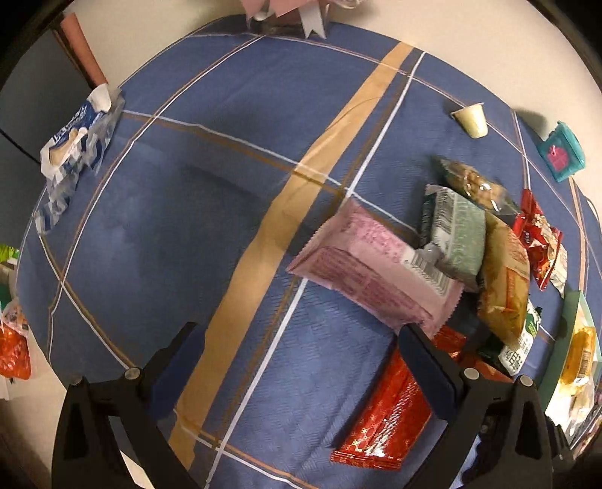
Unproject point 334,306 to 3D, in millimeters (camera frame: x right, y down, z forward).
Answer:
(22, 31, 145)

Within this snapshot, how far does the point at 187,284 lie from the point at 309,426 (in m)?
0.129

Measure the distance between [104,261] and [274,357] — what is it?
0.168m

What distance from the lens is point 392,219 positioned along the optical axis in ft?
0.518

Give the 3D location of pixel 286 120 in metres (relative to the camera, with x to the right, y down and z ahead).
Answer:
(-0.012, -0.124, 0.180)

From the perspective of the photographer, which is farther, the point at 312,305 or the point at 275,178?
the point at 275,178

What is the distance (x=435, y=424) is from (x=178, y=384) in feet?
0.588

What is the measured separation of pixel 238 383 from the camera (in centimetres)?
13.3

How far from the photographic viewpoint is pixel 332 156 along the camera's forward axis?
0.559 feet

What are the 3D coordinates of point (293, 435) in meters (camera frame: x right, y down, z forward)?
(-0.004, 0.121, 0.124)

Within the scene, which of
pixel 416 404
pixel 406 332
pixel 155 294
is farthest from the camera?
pixel 155 294

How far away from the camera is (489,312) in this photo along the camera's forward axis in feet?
0.363

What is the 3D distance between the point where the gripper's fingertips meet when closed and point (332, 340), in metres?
0.029

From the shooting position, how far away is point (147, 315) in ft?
0.465

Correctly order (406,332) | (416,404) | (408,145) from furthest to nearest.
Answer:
(408,145) > (416,404) > (406,332)

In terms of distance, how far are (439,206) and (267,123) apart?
0.514 ft

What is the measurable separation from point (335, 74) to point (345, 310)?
250 mm

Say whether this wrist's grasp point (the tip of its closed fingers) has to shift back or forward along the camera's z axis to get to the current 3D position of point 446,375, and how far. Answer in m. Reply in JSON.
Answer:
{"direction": "back", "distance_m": 0.068}

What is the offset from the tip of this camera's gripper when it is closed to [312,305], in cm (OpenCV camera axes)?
(0.8, -0.5, 1.5)

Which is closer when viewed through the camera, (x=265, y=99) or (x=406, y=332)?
(x=406, y=332)

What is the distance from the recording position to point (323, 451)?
0.121 m

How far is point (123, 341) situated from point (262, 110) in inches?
9.31

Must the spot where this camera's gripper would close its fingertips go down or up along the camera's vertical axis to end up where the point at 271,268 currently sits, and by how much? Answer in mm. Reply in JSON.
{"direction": "up", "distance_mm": 28}

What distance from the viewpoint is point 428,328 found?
0.112 metres

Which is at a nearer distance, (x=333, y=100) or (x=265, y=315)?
(x=265, y=315)

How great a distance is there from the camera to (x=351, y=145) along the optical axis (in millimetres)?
173

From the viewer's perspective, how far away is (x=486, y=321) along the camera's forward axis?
0.114m
